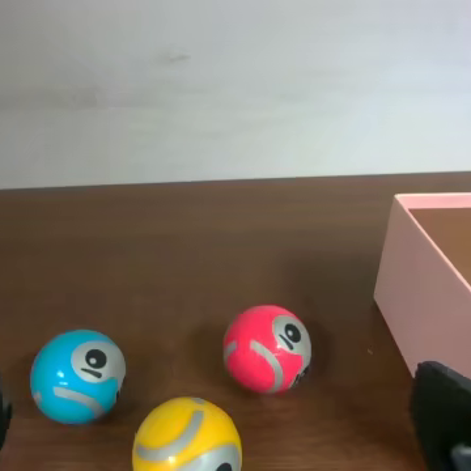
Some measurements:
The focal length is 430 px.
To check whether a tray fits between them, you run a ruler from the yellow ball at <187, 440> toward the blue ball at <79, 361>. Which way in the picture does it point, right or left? left
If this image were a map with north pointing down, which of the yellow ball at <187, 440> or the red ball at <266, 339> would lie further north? the yellow ball
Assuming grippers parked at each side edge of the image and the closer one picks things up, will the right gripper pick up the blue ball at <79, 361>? no
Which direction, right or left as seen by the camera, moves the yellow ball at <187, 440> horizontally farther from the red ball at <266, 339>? left
